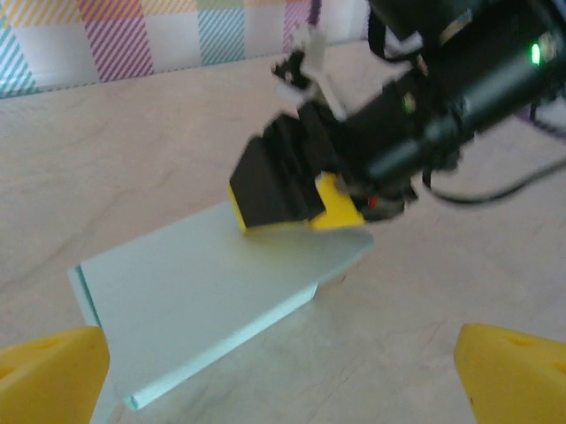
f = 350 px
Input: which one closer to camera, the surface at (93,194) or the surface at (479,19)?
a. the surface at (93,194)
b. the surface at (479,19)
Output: b
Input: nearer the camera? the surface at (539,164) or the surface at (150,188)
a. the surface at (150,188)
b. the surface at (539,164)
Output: a
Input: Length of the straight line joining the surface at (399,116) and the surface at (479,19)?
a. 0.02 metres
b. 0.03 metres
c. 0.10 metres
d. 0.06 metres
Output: d
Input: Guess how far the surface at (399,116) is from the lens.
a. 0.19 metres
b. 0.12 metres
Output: a
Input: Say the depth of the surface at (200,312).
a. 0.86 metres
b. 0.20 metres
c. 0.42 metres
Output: b
